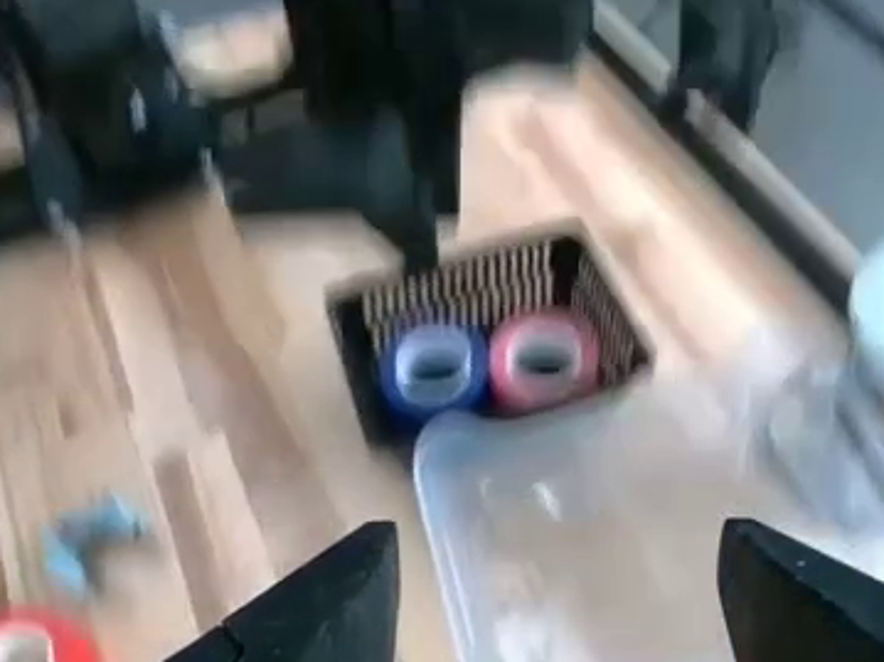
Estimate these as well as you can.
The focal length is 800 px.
From the camera's view, which side of the gripper, right or left, is opposite the side the blue roll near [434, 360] is on? right
Is the blue roll in the direction the gripper goes when it moves left in the camera image? yes
